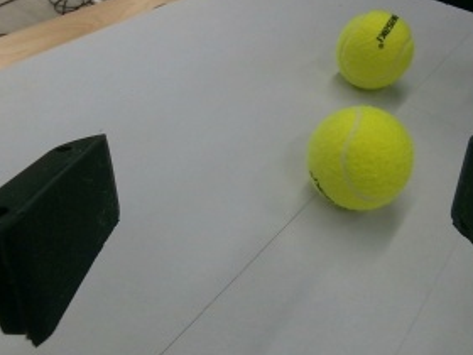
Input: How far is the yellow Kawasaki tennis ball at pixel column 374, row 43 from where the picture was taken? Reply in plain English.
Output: Close to 0.299m.
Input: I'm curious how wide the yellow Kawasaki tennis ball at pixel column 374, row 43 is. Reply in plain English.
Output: 0.063m wide.
